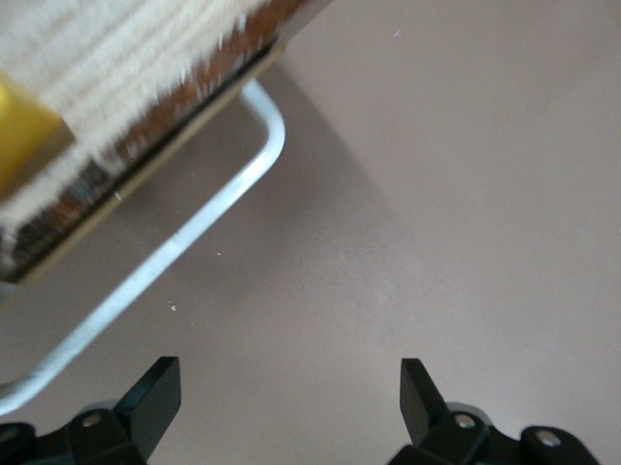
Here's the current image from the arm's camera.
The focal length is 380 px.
what's the side-to-side gap from the fingers to the yellow block at (26, 121)
Reply in plain English.
Answer: Something like 9.6 cm to the left.
As viewed from the wrist camera, by how much is the yellow block at (26, 121) above or below the gripper's line? Reply in plain English.
Answer: Just 10.7 cm up.
